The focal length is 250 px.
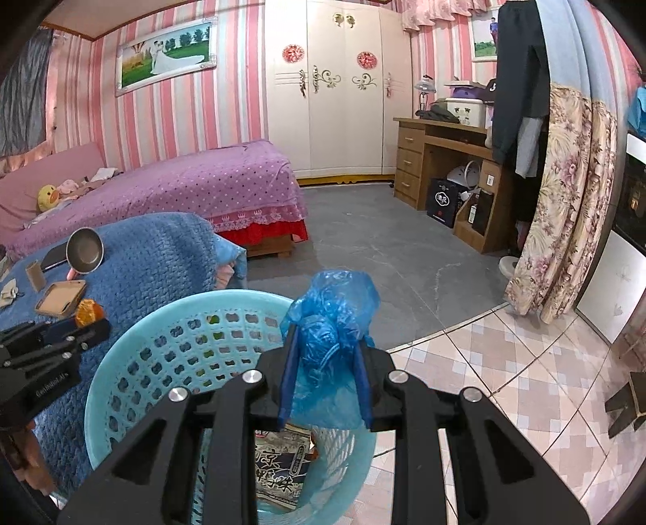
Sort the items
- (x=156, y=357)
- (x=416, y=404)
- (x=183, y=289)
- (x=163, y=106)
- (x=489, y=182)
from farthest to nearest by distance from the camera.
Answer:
(x=163, y=106), (x=489, y=182), (x=183, y=289), (x=156, y=357), (x=416, y=404)

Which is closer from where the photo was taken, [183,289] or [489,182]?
[183,289]

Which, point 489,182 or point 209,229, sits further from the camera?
point 489,182

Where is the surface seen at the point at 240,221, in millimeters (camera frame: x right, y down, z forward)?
(-365, -191, 1033)

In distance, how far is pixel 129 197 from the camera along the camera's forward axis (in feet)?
2.84

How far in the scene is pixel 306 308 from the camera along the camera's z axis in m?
0.12

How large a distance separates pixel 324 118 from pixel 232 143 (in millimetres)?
1143

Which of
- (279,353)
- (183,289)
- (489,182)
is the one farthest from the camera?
(489,182)

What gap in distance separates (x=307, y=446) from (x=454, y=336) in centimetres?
72.2

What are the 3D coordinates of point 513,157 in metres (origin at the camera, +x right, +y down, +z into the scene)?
(0.924, -0.525, 0.862)

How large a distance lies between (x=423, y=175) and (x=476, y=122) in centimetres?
61.5

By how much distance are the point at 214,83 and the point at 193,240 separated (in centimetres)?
275.7

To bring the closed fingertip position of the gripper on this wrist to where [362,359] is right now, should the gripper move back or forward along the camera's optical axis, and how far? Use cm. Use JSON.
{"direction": "back", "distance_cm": 4.1}

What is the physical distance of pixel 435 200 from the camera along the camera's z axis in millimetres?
1687

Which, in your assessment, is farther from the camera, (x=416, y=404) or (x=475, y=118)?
(x=475, y=118)

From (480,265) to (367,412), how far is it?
4.611 ft

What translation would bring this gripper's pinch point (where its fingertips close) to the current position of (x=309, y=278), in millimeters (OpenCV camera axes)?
(-64, 23, 986)

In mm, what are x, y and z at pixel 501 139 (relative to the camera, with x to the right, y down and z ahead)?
(835, -590, 834)

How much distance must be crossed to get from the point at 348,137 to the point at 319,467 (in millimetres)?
2564

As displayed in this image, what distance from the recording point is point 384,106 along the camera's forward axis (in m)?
2.17

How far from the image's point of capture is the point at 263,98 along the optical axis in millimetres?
2334

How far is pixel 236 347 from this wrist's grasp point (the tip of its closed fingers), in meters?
0.19

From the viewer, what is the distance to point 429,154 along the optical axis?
5.324 feet

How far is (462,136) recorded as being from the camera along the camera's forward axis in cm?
132.4

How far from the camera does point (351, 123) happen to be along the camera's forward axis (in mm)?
2201

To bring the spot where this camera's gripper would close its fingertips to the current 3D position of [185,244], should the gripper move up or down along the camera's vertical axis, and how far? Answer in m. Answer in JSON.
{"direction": "up", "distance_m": 0.075}

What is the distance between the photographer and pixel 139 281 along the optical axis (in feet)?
0.90
